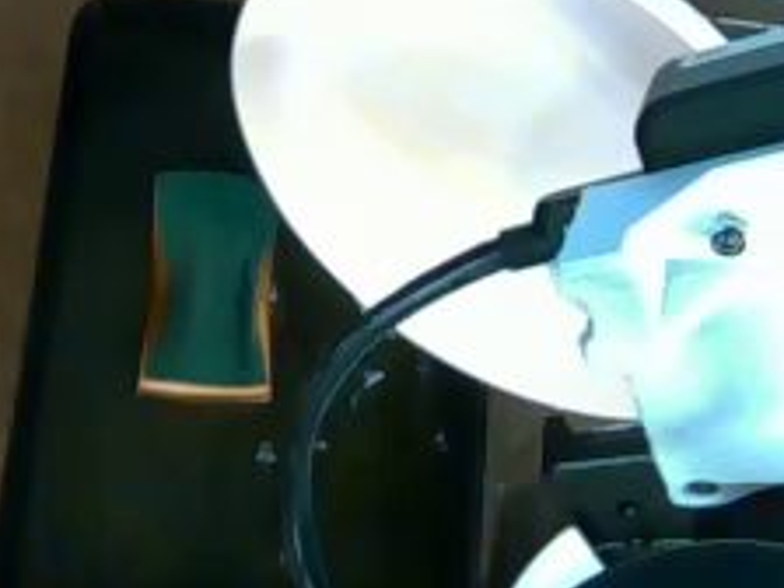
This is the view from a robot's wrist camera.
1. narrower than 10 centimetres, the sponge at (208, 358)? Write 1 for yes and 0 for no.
1
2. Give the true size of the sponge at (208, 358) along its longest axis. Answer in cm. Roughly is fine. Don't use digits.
ten centimetres
